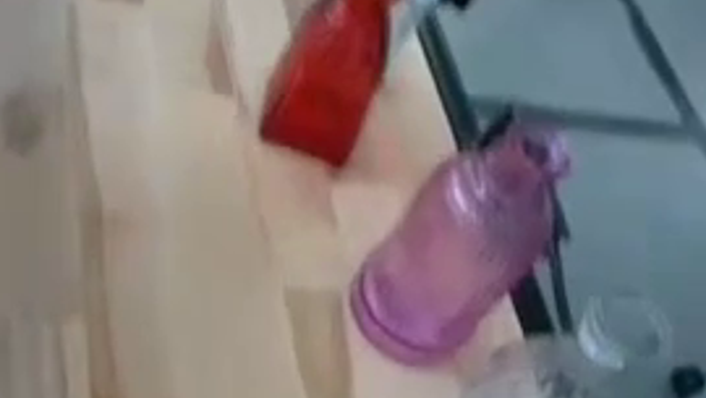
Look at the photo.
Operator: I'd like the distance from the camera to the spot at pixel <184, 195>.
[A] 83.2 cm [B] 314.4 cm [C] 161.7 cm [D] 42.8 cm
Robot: D
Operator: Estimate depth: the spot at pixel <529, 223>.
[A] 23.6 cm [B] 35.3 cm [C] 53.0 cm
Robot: B
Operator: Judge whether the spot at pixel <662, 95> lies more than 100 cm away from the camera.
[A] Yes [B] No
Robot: A
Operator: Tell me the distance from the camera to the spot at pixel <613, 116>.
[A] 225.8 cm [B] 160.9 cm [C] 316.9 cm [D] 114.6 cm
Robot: A
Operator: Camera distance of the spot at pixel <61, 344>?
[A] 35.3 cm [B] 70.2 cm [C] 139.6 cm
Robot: A
